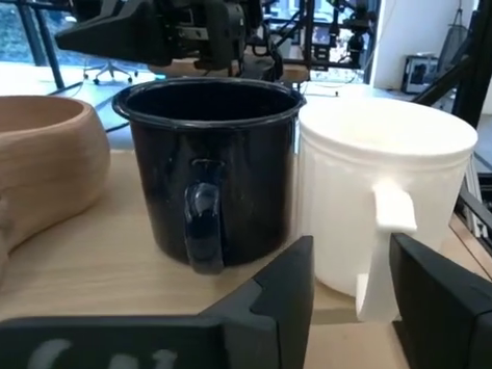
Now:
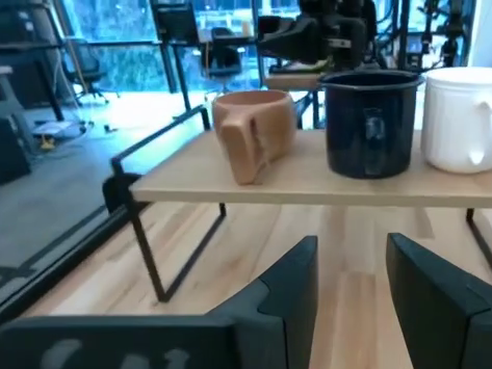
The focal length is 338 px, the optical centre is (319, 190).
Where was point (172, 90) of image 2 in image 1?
[37, 63]
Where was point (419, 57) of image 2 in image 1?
[327, 50]
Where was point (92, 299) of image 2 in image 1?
out of view
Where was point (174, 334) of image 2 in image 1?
on the gripper
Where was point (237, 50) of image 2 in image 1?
hidden
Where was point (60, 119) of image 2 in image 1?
out of view
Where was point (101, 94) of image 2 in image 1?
out of view
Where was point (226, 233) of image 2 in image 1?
hidden
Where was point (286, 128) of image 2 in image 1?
[80, 170]
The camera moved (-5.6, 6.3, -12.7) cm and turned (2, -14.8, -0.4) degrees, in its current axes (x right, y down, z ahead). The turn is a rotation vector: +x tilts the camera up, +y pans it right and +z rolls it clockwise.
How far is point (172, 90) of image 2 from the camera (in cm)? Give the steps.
Match in image 1: (37, 63)
Lens distortion: small
With the camera's turn undone = (37, 63) rotated by (-2, 14.8, 0.4) degrees = (164, 93)
Disparity in x = 164 - 172 = -8 px, too small to triangulate
Depth: about 436.3 cm
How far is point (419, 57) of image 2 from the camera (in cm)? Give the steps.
Match in image 1: (327, 50)
Lens distortion: small
With the camera's turn undone = (327, 50) rotated by (-2, 14.8, 0.4) degrees = (417, 59)
Disparity in x = 417 - 419 = -2 px, too small to triangulate
Depth: about 222.4 cm
